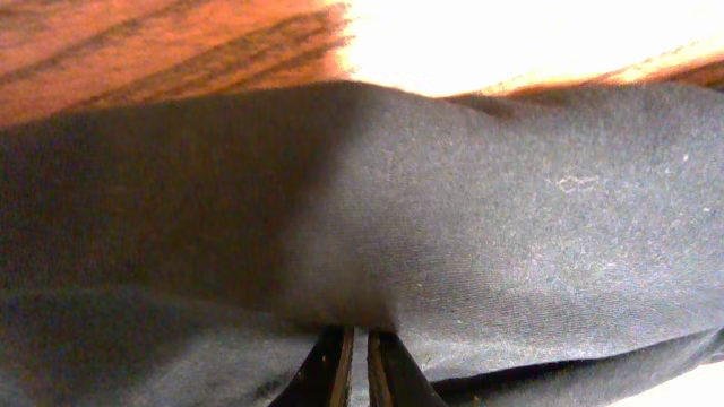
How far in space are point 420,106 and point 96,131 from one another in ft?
0.230

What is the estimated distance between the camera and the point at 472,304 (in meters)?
0.107

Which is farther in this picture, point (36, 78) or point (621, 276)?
point (621, 276)

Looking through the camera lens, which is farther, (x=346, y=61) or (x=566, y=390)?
(x=566, y=390)

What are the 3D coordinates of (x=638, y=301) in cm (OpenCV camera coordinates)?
(9.0, 3.2, 11.9)

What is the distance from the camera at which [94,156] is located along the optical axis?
0.080m

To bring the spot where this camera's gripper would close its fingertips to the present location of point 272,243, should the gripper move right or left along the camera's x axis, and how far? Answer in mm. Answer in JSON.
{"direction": "left", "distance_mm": 22}

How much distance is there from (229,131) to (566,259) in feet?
0.320

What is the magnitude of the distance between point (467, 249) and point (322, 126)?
0.051 metres

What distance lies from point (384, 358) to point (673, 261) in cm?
10.1

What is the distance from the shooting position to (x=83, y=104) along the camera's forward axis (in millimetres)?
73

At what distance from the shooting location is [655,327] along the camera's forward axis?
126mm

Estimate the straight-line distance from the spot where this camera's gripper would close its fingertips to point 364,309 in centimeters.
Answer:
0.7

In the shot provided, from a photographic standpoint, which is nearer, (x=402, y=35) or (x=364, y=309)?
(x=402, y=35)

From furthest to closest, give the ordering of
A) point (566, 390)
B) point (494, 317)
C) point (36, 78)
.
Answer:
1. point (566, 390)
2. point (494, 317)
3. point (36, 78)

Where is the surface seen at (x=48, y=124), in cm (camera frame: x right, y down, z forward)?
(-6.4, -1.6, 7.4)

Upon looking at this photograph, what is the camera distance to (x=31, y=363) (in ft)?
0.317

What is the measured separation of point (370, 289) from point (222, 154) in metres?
0.051

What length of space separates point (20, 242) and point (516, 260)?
12.3cm

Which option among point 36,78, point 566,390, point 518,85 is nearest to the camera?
point 36,78

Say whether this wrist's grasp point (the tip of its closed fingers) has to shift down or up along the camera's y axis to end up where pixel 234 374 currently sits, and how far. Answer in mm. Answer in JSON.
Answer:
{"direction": "down", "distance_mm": 18}

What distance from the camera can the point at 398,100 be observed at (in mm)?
83

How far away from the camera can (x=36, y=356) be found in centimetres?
9.6

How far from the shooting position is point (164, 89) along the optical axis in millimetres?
75

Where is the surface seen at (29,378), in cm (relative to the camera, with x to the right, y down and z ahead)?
(-8.9, 4.7, 9.8)

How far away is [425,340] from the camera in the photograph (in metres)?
0.111

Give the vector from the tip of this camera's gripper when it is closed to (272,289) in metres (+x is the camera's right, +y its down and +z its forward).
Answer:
(-0.023, -0.011, 0.001)
